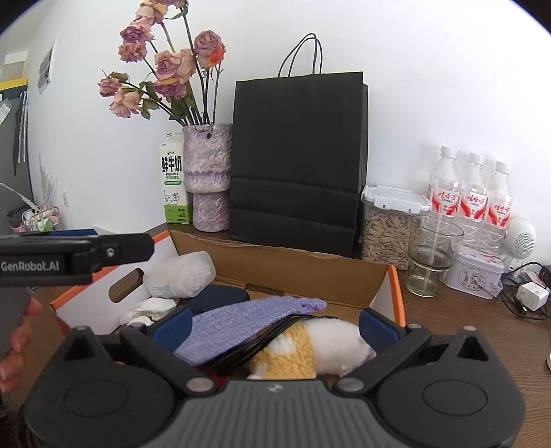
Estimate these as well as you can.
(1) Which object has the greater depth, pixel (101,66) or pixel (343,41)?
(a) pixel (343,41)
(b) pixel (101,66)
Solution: b
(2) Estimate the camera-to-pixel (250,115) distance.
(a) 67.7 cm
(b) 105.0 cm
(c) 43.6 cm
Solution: c
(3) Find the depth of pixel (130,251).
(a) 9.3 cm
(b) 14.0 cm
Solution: b
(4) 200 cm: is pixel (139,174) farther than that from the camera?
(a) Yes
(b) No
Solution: b
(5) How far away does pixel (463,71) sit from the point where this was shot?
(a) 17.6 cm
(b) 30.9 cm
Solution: b
